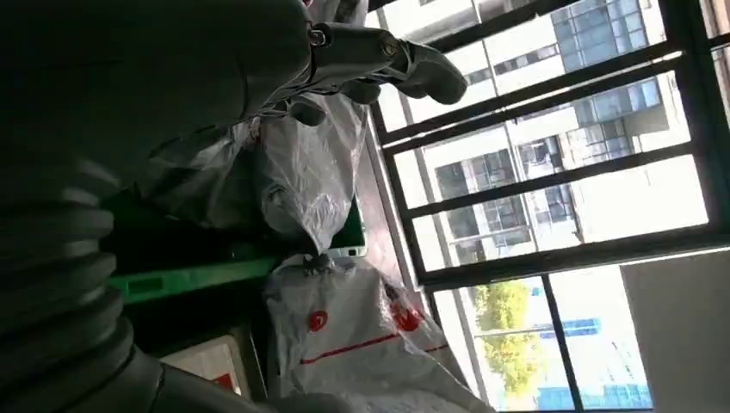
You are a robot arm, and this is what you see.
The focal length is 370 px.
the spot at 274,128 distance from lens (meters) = 0.23
